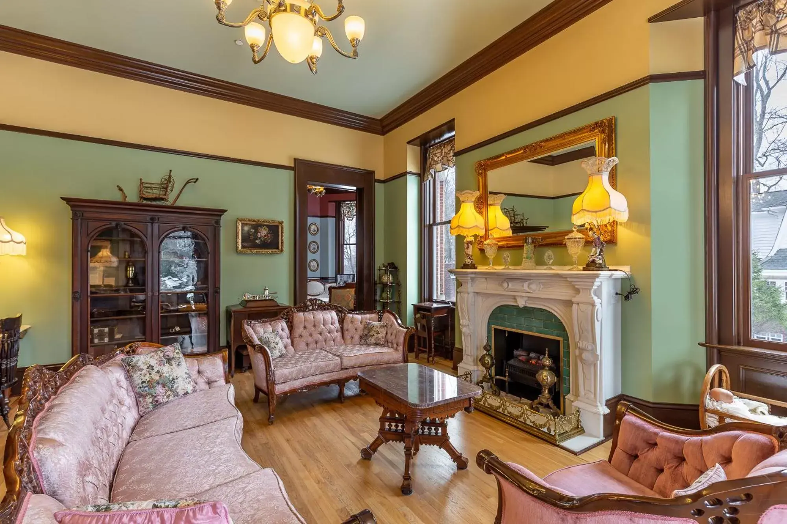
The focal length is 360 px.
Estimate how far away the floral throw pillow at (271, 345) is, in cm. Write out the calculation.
Edges: (265, 332), (280, 357)
Physical span ≈ 30.5 cm
Span in pixels = sqrt((280 - 265)^2 + (357 - 332)^2) = 29 px
Distance = focal length * physical span / span in pixels = 360 * 30.5 / 29 = 378.6 cm
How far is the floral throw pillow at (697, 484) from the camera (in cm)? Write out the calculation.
Edges: (670, 496), (726, 474)
Physical span ≈ 19.1 cm
Span in pixels = sqrt((726 - 670)^2 + (496 - 474)^2) = 60 px
Distance = focal length * physical span / span in pixels = 360 * 19.1 / 60 = 114.6 cm
